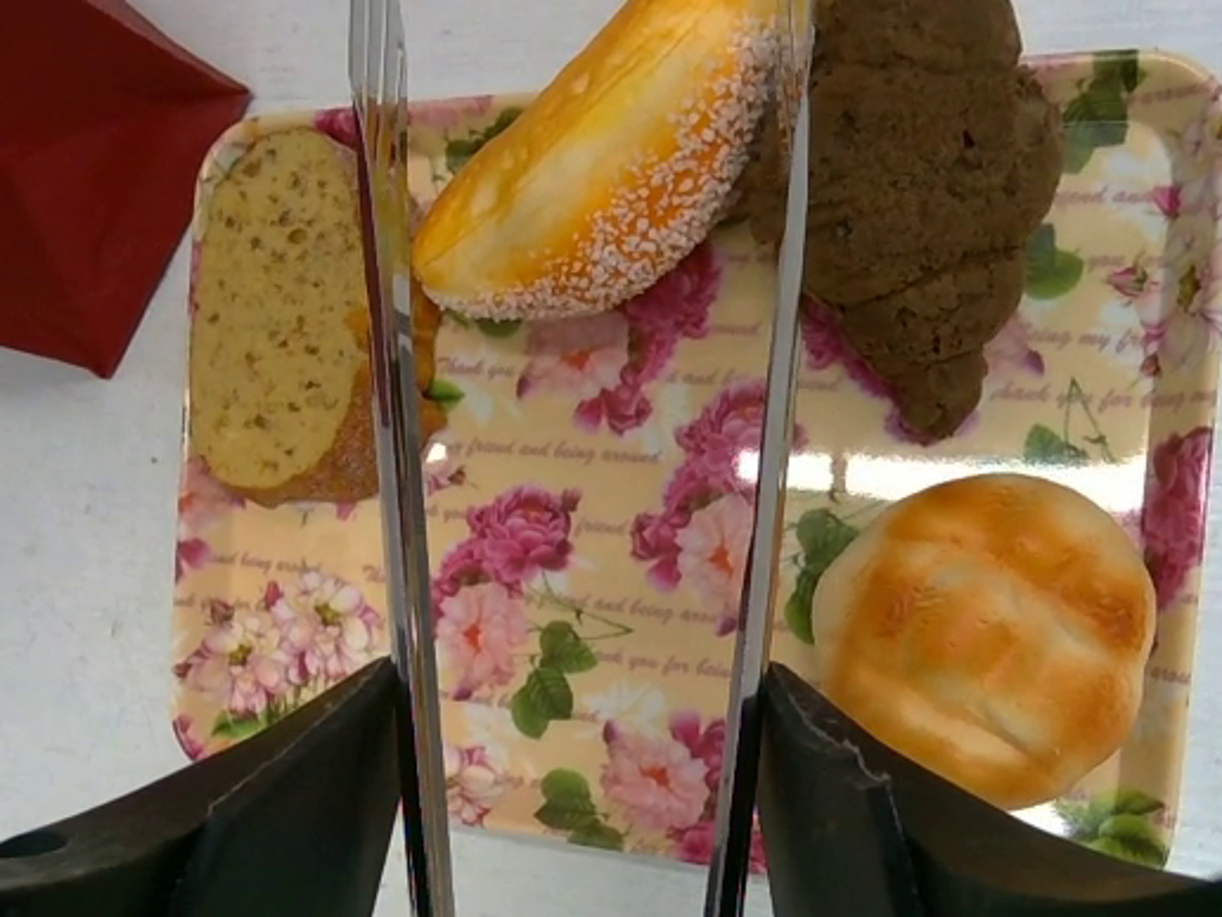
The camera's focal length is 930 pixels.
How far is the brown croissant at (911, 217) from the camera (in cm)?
21.5
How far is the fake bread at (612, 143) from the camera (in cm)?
21.7
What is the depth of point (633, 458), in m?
0.27
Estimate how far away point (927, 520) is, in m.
0.21
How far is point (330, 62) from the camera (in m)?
0.30
